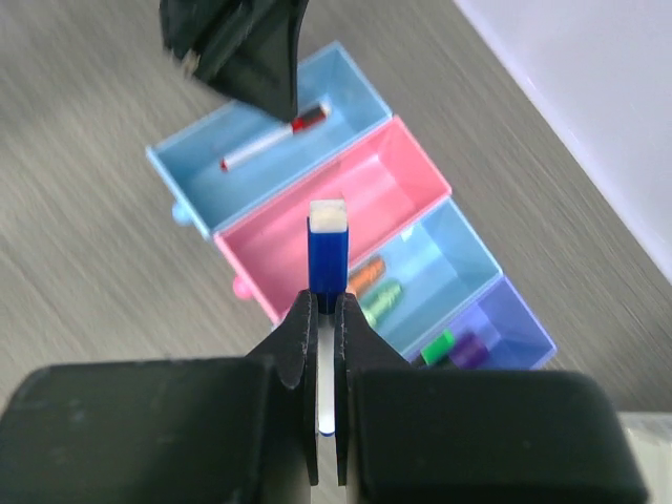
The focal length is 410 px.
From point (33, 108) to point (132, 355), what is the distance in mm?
222

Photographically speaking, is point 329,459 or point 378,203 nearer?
point 329,459

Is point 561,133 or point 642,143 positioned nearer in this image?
point 642,143

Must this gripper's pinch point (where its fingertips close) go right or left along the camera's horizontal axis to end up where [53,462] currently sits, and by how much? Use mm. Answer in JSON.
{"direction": "left", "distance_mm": 18}

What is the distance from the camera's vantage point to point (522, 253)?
0.399 metres

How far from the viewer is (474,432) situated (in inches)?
1.21

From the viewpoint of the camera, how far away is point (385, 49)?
40.0 centimetres

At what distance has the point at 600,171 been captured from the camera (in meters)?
0.418

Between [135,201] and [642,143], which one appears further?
[642,143]

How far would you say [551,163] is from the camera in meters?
0.416

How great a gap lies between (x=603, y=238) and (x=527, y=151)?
11.8 centimetres

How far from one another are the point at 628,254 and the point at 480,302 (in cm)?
17.9

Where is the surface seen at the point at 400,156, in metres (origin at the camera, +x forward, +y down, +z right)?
(0.346, -0.080, 0.053)

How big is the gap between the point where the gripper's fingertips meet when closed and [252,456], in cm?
11.4

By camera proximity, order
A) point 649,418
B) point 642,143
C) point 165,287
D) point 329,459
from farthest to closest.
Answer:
point 649,418 → point 642,143 → point 165,287 → point 329,459

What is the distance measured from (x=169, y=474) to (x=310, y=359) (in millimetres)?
56

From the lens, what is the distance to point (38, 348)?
320 mm

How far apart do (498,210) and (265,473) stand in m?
0.399

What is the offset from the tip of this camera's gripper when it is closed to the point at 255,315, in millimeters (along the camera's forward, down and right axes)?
(202, 37, -67)

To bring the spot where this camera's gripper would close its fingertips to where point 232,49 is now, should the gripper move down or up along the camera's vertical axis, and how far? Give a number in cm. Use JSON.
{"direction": "up", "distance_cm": 12.4}

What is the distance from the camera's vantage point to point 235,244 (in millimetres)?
326

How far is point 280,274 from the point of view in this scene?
35.4cm

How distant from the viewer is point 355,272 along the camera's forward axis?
0.357 metres

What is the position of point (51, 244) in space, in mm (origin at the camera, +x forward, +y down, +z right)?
(331, -6, -232)

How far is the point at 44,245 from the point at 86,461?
372 mm

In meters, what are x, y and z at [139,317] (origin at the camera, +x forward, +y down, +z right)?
(0.335, 0.054, -0.163)

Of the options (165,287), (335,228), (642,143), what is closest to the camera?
(335,228)
